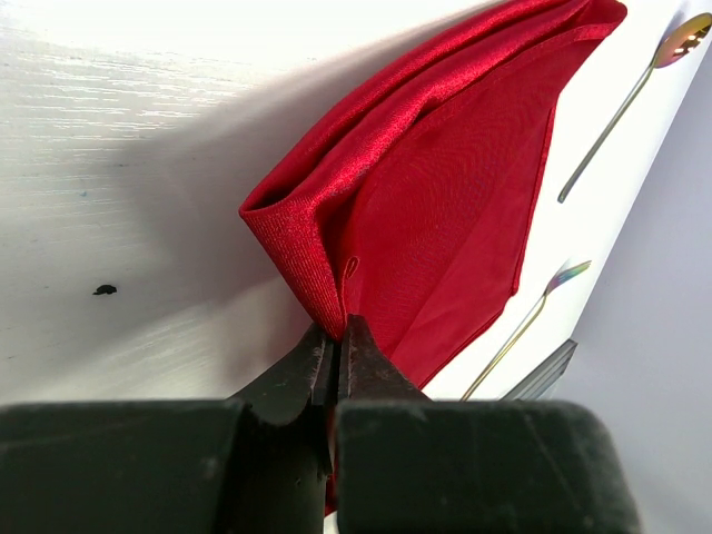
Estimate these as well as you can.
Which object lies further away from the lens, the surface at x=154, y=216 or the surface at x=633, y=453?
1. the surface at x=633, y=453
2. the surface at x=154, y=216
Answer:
1.
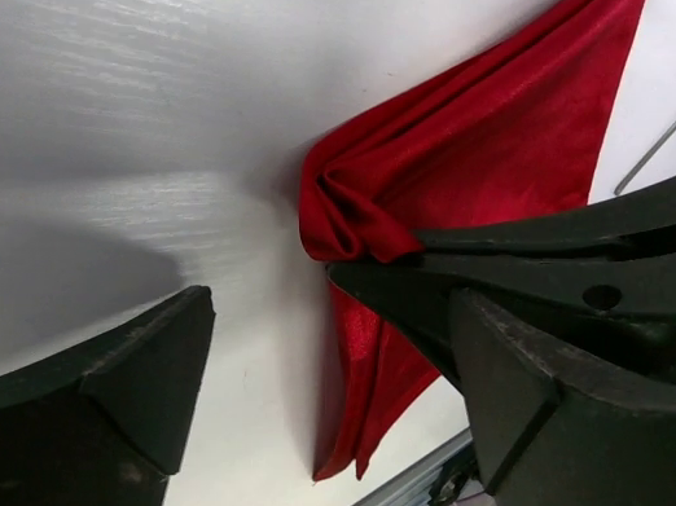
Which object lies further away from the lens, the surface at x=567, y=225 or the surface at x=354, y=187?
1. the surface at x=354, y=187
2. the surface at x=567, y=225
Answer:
1.
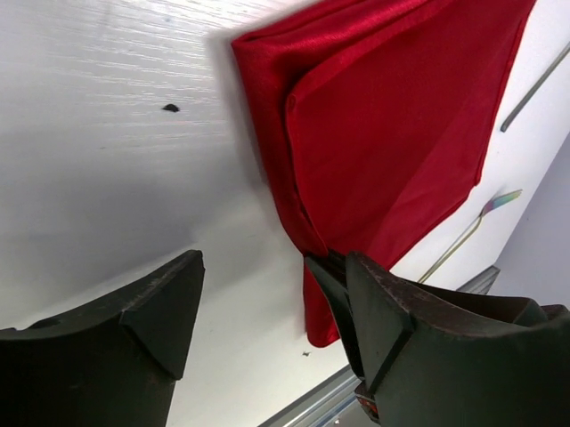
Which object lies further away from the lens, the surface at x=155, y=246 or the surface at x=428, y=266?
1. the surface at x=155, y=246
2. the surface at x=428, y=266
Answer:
2.
